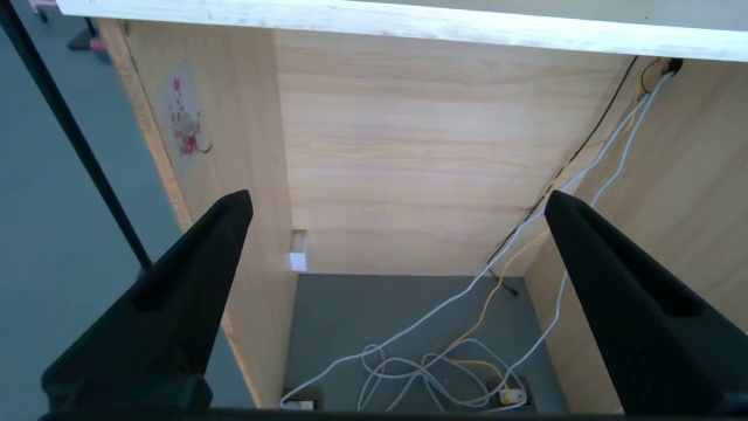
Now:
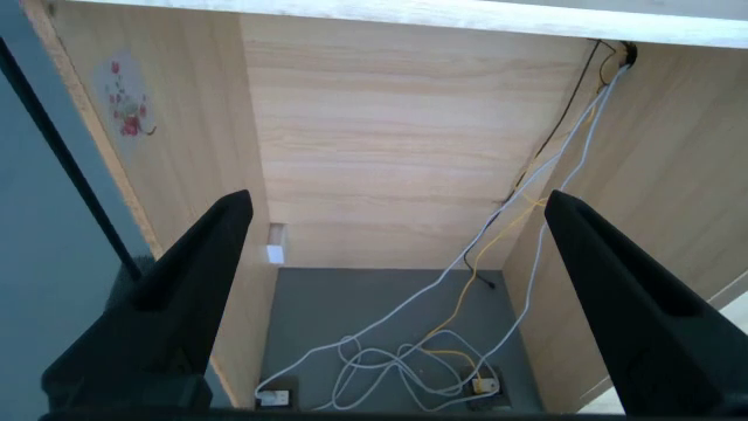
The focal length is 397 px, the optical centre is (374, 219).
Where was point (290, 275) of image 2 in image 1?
[312, 281]
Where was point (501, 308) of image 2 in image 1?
[526, 316]
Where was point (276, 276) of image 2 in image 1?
[296, 282]
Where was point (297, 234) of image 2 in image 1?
[320, 241]
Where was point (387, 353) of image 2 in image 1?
[411, 363]
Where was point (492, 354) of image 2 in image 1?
[519, 365]
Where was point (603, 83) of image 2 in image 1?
[645, 91]
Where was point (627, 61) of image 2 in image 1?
[670, 68]
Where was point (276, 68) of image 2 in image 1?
[308, 75]
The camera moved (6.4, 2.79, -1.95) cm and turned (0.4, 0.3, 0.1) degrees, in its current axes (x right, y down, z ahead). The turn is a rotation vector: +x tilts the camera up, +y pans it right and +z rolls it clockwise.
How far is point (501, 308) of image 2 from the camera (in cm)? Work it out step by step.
Same point in image 1: (526, 316)
Lens distortion: small
With the camera's turn undone = (526, 316) rotated by (-0.4, -0.3, -0.1) degrees = (524, 318)
Shift in x = 524 - 501 = 23 px
Pixels from centre = 524 - 374 = 150 px
Depth = (focal length × move right - pixels from centre × move ahead) / shift = (397 × 6.4 - 150 × (-1.95)) / 23 = (2540.8 - (-292.5)) / 23 = 2833.3 / 23 = 123.2 cm
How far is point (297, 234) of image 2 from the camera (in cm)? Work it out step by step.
Same point in image 1: (320, 241)
Lens distortion: small
With the camera's turn undone = (320, 241) rotated by (-0.4, -0.3, -0.1) degrees = (318, 244)
Shift in x = 318 - 297 = 21 px
Pixels from centre = 318 - 374 = -56 px
Depth = (focal length × move right - pixels from centre × move ahead) / shift = (397 × 6.4 - (-56) × (-1.95)) / 21 = (2540.8 - 109.2) / 21 = 2431.6 / 21 = 115.8 cm
